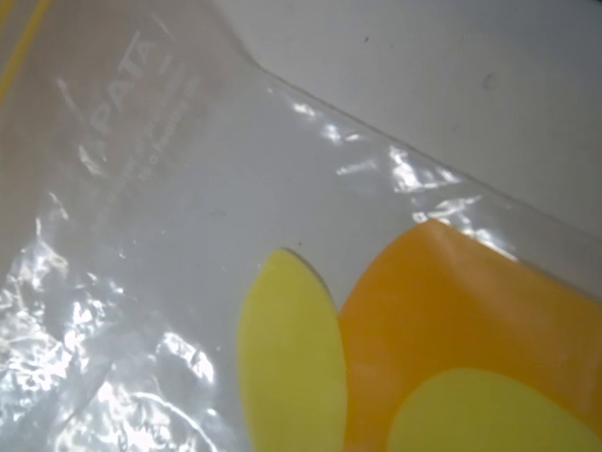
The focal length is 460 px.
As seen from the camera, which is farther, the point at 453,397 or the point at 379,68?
the point at 379,68

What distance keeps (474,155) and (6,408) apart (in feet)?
0.41

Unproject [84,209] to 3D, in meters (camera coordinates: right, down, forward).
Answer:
(-0.056, -0.004, 0.111)

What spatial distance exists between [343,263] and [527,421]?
4.5 centimetres

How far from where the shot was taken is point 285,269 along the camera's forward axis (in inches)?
4.12

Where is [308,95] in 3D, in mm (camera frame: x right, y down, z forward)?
(1, -29, 115)

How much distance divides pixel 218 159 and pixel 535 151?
70mm

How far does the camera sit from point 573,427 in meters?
0.09

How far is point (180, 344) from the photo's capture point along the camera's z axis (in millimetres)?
103

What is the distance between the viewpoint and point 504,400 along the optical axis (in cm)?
9.2

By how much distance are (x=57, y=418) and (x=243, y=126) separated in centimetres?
8.2

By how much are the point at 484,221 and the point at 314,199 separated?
0.04m

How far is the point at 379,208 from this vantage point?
107mm

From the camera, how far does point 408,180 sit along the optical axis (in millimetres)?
108

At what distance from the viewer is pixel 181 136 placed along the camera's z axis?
11.5cm

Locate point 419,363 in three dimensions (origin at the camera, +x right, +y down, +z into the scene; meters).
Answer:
(0.024, 0.027, 0.096)

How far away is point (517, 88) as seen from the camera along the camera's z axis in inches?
4.37

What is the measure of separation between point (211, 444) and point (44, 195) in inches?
2.85

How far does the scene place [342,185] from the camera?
0.11 metres

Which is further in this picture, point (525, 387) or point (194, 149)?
point (194, 149)
